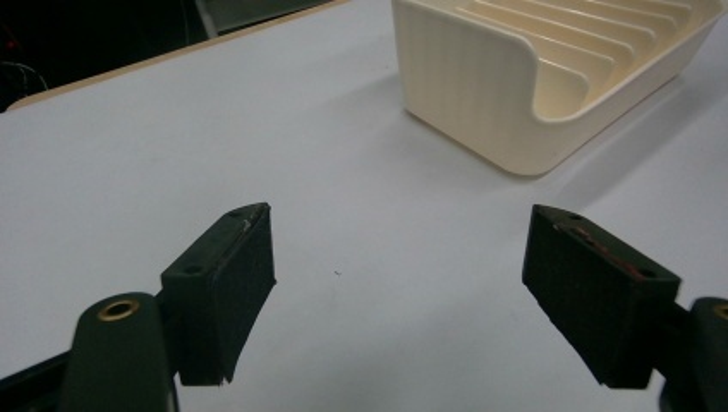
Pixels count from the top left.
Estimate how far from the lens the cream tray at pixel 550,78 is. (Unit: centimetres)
21.8 cm
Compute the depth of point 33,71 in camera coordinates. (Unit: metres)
1.430 m
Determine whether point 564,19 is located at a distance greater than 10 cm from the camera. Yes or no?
yes
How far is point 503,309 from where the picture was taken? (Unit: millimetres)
183 mm
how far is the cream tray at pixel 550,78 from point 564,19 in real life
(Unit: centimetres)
8.6 cm
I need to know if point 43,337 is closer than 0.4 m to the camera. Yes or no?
yes
